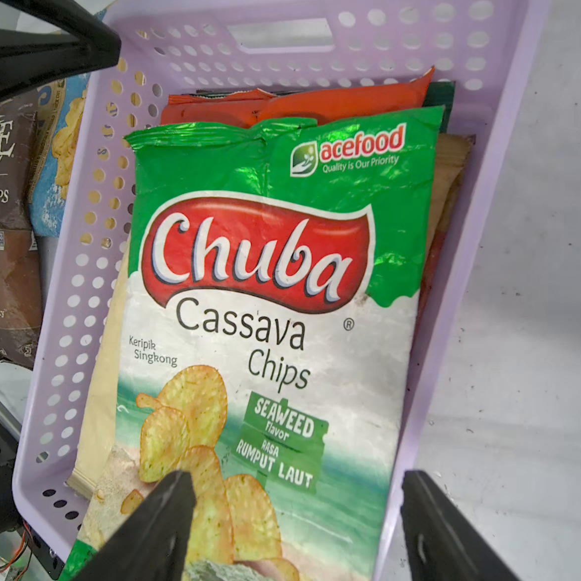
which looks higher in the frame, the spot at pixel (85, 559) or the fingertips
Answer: In the frame, the fingertips appear higher than the spot at pixel (85, 559).
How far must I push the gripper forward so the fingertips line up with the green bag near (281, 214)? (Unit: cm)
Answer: 11.1 centimeters from the fingertips.
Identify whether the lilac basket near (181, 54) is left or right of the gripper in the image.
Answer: I'm going with left.
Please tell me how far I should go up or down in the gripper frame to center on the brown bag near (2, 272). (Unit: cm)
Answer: Shift 4.8 centimeters down.
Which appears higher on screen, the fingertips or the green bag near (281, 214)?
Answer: The green bag near (281, 214) is higher in the image.
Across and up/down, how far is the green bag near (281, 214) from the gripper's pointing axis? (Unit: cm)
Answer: Move 1.0 centimeters left and 4.6 centimeters up.
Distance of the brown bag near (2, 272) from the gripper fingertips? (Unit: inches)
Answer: About 16.4 inches from the brown bag near (2, 272).
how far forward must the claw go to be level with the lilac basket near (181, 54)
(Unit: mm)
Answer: 221 millimeters or so.
